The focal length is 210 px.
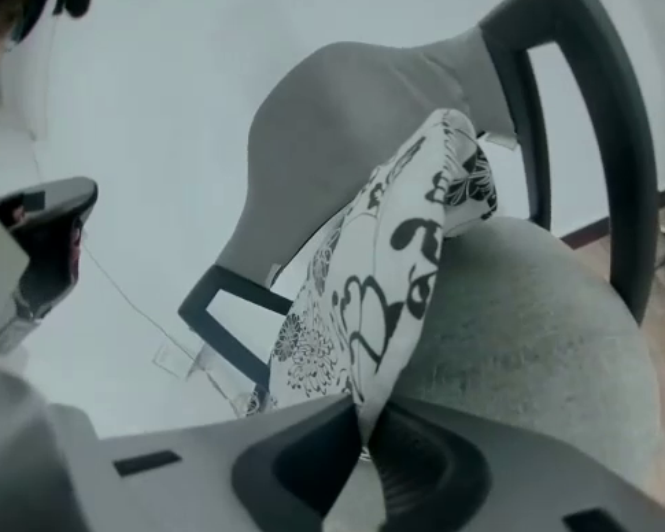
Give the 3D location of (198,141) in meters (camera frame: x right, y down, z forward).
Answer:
(-0.393, -0.362, 0.522)

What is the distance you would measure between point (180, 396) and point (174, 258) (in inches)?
27.70

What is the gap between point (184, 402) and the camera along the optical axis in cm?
84.7

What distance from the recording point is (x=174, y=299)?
1.026m

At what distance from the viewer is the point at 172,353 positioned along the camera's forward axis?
91.0 centimetres

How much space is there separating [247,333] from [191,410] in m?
0.526

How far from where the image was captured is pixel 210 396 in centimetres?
94.0

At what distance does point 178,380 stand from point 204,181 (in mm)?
983

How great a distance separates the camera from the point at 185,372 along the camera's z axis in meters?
0.920

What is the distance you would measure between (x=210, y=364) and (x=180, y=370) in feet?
0.556

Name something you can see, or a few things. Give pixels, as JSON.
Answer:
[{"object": "chair seat", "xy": [536, 339]}]

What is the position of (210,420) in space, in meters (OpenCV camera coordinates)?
(-0.687, 0.798, 0.874)

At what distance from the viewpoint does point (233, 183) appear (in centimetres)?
58.6

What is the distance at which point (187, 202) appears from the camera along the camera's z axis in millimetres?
674

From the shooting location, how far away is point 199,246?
80.2 centimetres
